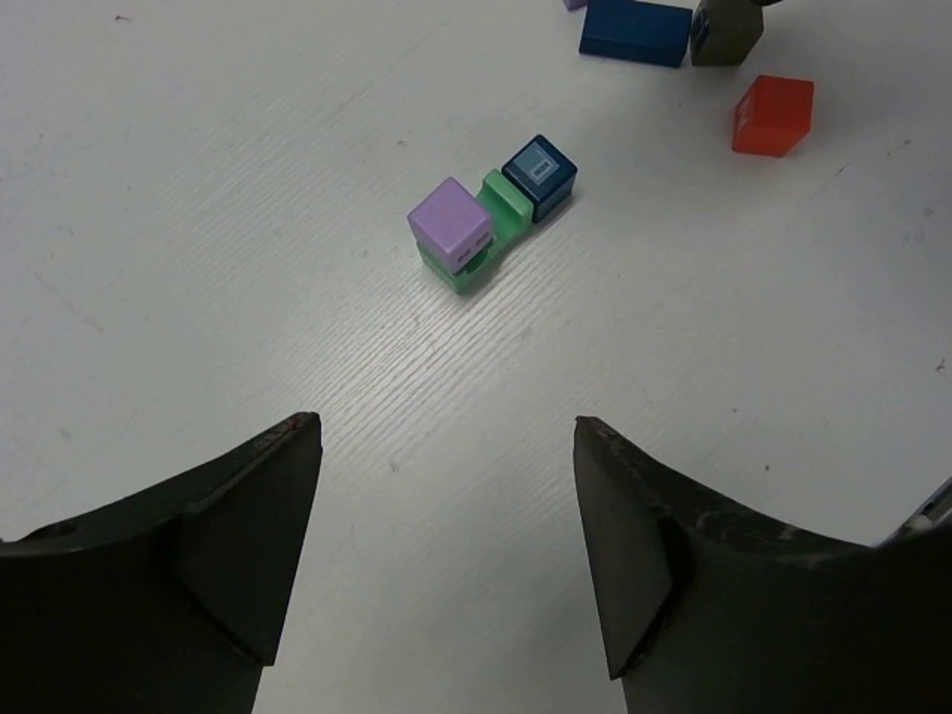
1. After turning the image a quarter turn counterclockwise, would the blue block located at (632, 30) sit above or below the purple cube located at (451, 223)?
above
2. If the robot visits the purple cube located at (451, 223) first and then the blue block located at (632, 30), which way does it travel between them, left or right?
right
